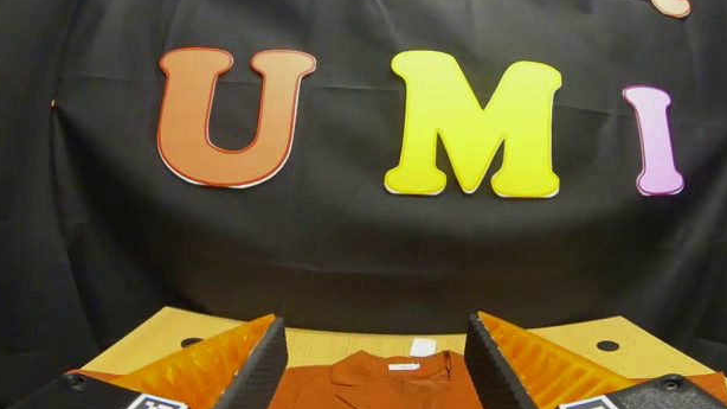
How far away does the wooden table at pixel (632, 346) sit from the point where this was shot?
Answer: Its depth is about 59.9 cm.
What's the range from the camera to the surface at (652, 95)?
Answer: I'd say 63.6 cm.
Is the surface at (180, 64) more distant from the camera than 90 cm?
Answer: nope
